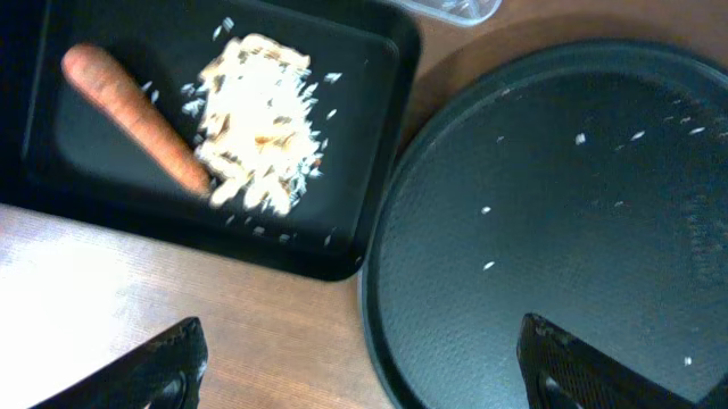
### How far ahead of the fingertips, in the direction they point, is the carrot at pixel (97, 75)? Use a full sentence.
Depth-wise, along the approach, the carrot at pixel (97, 75) lies in front of the fingers by 17.5 centimetres.

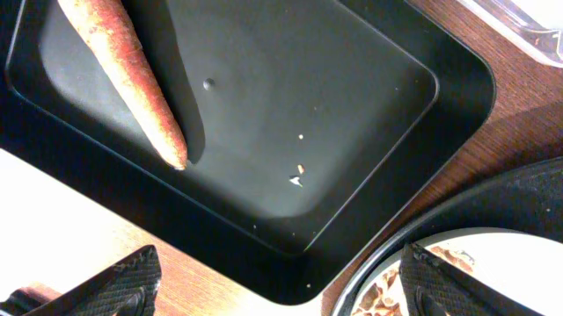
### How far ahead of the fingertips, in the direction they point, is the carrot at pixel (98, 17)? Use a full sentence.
Depth-wise, along the approach, the carrot at pixel (98, 17) lies in front of the fingers by 9.5 centimetres.

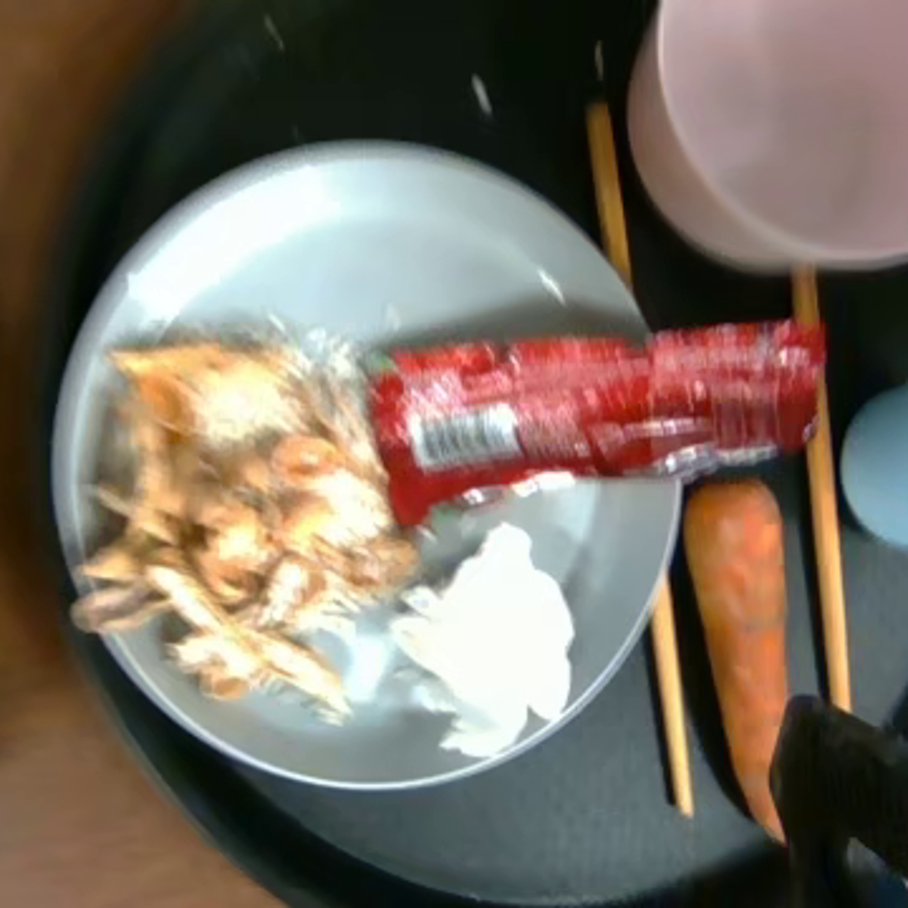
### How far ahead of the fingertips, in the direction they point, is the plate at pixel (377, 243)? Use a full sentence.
Depth-wise, along the approach, the plate at pixel (377, 243) lies in front of the fingers by 18.9 centimetres.

